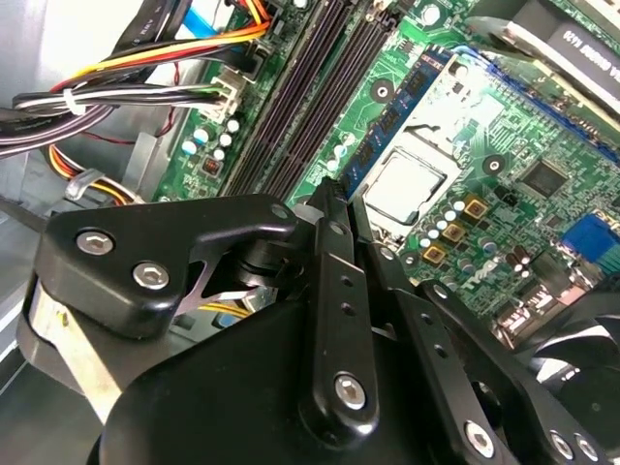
Q1. Give the depth of the spot at (346, 291) relative to the camera. (in cm)
A1. 9.2 cm

Q2. Looking at this photo, what's the depth of the spot at (372, 278), in cm?
A2. 11.6 cm

Q3. I'm wondering how far the motherboard @ (504, 145) is from the processor @ (406, 189). (in cm)
A3. 5.6 cm

Q4. Depth comparison between the motherboard @ (504, 145) and the spot at (445, 358): which is farther?
A4. The motherboard @ (504, 145)

Q5. the processor @ (406, 189) further than 50 cm from cam
A5. No

Q6. Which is the more distant of the spot at (493, 146) and the spot at (96, 394)?
A6. The spot at (493, 146)

Q7. How far is the spot at (445, 358) away from the spot at (493, 146), in cm?
A7. 15.7 cm

